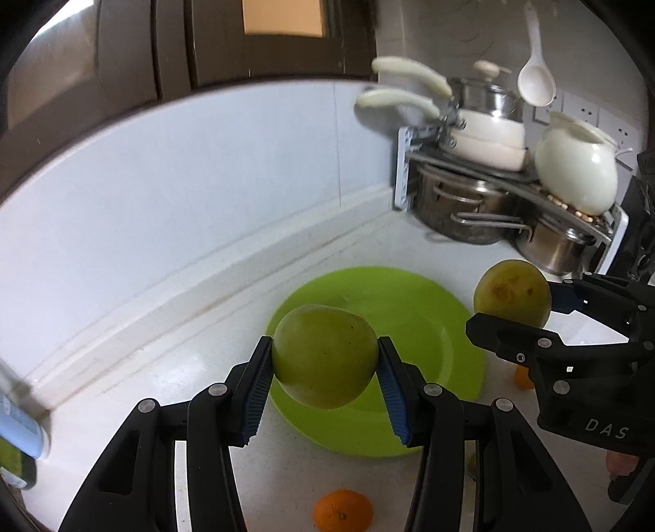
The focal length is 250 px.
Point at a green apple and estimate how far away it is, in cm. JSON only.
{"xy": [324, 348], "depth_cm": 9.1}
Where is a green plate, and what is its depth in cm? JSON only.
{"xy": [405, 307], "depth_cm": 27.4}
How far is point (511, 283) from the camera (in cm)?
10.1
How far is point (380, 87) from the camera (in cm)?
31.9
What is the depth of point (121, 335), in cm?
22.2
